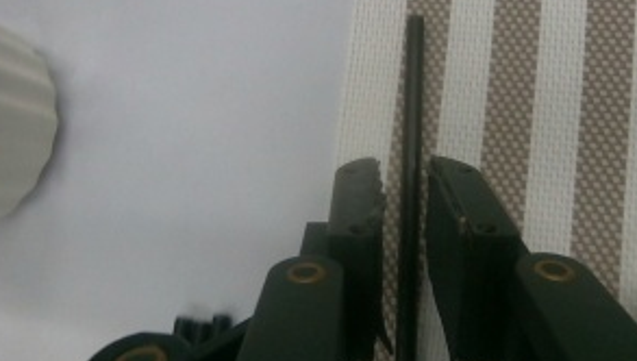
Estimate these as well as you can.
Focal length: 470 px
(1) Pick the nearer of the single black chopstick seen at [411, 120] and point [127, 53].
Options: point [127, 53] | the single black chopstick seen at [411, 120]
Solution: the single black chopstick seen at [411, 120]
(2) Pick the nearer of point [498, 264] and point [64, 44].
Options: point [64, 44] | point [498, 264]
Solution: point [498, 264]
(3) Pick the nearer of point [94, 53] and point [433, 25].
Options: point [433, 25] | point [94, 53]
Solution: point [433, 25]
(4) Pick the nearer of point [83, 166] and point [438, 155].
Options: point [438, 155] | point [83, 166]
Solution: point [438, 155]
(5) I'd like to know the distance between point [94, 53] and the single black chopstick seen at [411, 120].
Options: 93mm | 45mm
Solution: 93mm
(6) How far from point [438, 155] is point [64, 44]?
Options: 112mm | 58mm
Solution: 112mm
